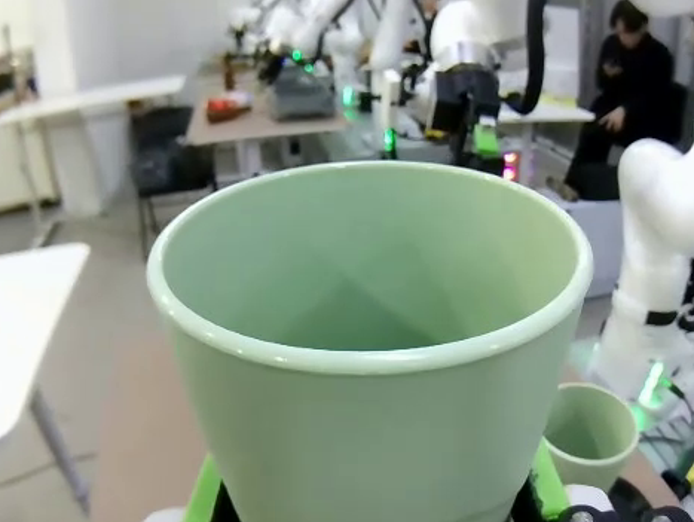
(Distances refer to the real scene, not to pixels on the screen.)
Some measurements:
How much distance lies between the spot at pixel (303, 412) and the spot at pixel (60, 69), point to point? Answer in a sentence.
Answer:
In the real scene, the spot at pixel (303, 412) and the spot at pixel (60, 69) are separated by 3605mm, point to point.
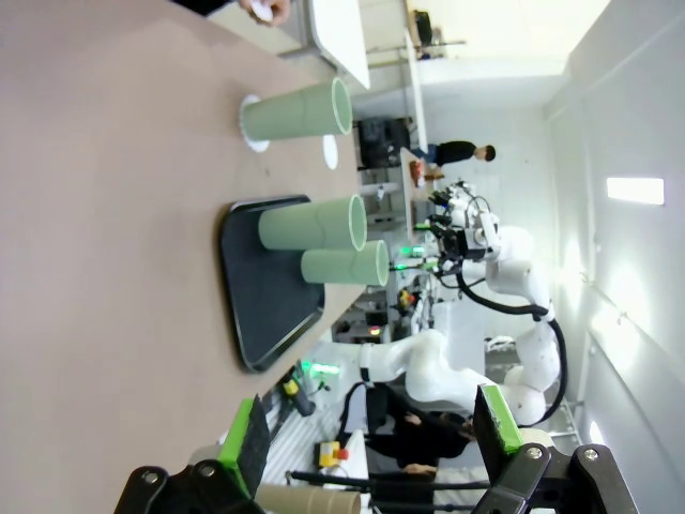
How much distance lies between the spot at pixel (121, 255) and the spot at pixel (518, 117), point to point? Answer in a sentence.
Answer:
In the real scene, the spot at pixel (121, 255) and the spot at pixel (518, 117) are separated by 5457mm, point to point.
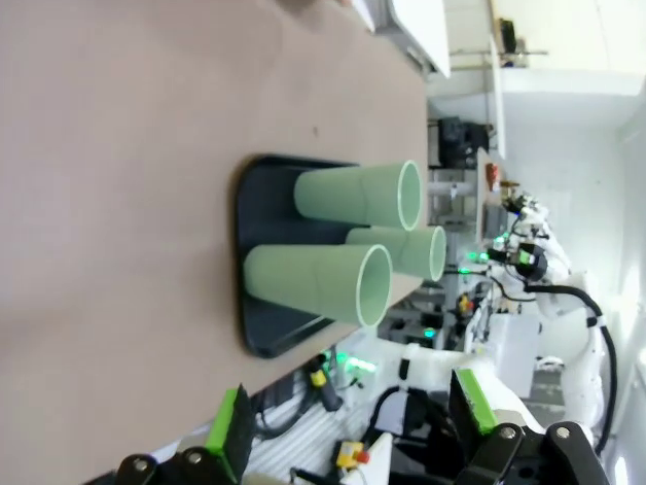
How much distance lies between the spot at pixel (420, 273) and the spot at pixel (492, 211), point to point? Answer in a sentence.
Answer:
In the real scene, the spot at pixel (420, 273) and the spot at pixel (492, 211) are separated by 1786mm, point to point.
